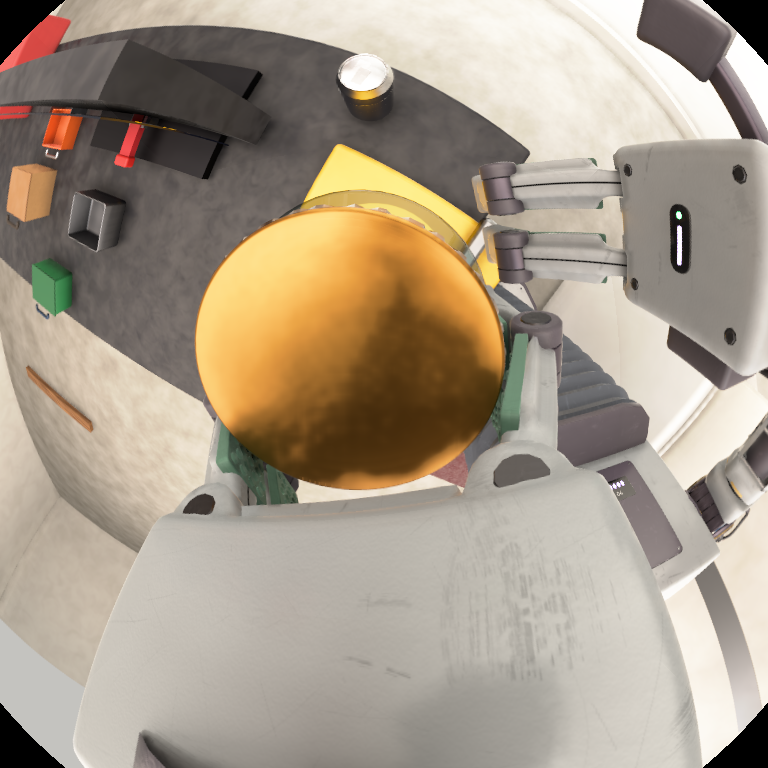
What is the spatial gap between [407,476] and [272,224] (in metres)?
0.064

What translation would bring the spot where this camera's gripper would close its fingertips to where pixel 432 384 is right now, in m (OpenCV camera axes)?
(0.008, 0.006, -0.070)

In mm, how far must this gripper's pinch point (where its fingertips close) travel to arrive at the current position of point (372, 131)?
409

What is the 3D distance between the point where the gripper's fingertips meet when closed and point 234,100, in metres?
0.370

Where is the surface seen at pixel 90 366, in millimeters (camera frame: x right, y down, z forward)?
(-2414, -144, 1630)

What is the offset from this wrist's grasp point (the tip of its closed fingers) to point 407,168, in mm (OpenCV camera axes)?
(33, -305, 227)

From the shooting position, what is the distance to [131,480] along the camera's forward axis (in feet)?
7.874

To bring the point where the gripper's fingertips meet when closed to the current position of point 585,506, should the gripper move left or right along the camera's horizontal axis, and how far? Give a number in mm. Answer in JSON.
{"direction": "right", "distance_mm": 22}

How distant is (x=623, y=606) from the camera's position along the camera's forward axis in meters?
0.017

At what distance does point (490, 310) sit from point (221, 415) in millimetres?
64

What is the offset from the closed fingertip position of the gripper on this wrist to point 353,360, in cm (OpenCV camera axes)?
(-0.7, 0.1, -7.2)

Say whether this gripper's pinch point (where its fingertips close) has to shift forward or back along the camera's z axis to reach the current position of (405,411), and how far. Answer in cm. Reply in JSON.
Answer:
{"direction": "back", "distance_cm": 6.6}

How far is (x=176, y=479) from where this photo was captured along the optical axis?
225.4 cm

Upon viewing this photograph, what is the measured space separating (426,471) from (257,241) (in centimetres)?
6.3

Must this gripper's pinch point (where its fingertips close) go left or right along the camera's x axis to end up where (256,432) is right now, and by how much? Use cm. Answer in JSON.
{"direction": "left", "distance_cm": 3.2}

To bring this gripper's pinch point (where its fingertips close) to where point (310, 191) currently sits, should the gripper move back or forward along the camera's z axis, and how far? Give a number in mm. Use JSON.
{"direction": "forward", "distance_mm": 213}

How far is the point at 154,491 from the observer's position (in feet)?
7.999

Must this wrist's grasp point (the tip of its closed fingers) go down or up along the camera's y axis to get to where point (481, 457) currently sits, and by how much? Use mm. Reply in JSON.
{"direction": "down", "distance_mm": 17}

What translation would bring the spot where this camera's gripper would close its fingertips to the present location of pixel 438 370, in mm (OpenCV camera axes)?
(9, 3, -72)

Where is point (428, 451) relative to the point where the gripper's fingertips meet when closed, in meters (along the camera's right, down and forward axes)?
(0.009, 0.022, -0.060)
